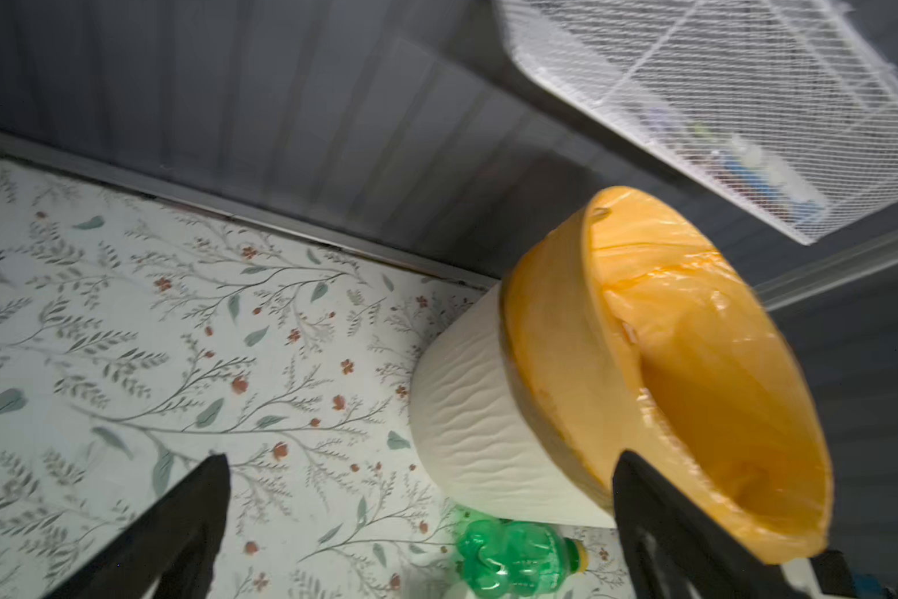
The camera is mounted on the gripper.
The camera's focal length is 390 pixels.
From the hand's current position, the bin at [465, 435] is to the right.
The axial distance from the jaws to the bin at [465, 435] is 197mm.
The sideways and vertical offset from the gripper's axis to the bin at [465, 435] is 47mm right and 223mm down.
